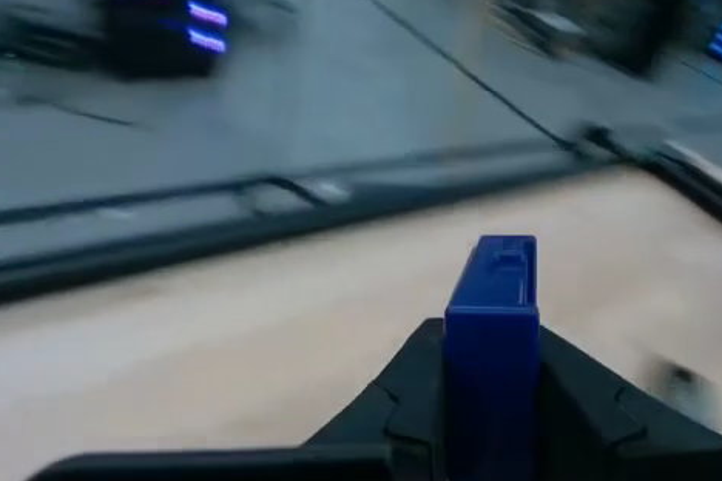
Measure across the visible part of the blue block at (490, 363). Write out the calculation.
Real size ≈ 1.6 cm
Endpoints: (445, 363), (539, 363)
Size in the image = 539 - 445 = 94 px
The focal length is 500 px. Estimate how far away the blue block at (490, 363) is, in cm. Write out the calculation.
Distance = focal length · real size / size in the image = 500 · 1.6 / 94 = 8.5 cm
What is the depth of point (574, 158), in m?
0.622
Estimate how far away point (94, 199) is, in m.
1.535
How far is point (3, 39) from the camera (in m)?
2.000
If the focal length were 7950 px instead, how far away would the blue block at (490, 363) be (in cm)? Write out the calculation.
Distance = focal length · real size / size in the image = 7950 · 1.6 / 94 = 135.3 cm
